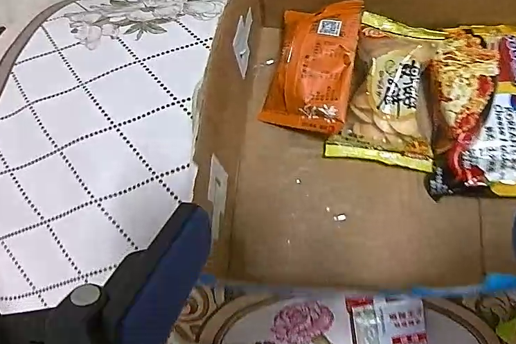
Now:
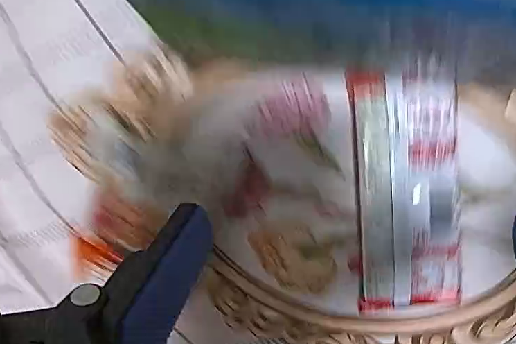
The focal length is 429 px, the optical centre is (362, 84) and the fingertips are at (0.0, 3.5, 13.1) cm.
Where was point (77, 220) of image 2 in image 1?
out of view
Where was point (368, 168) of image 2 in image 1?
out of view
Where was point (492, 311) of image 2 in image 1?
out of view
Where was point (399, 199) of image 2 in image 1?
out of view
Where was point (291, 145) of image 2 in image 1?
[308, 343]
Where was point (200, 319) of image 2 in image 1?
out of view
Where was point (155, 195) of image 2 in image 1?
out of view
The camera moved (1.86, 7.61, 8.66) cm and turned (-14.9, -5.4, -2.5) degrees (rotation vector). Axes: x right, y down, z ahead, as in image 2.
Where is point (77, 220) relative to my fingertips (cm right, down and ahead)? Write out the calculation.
Same point in image 1: out of view, so can't triangulate
Depth ~ 18.4 cm
Right of the camera ~ -15.2 cm
Down from the camera ~ 7.3 cm
From the fingertips = (right, down, depth) - fingertips = (-15.2, 7.3, 18.4) - (0.0, 3.5, 13.1) = (-15.2, 3.8, 5.3) cm
Is that point where the fingertips would close? no
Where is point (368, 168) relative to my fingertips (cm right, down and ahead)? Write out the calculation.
Same point in image 1: out of view, so can't triangulate
Depth ~ 21.9 cm
Right of the camera = (x - centre x) * depth / focal length = (368 - 362) * 21.9 / 429 = 0.3 cm
Down from the camera = (y - centre y) * depth / focal length = (168 - 84) * 21.9 / 429 = 4.3 cm
From the fingertips = (right, down, depth) - fingertips = (0.3, 4.3, 21.9) - (0.0, 3.5, 13.1) = (0.3, 0.8, 8.8) cm
Is that point where the fingertips would close? no
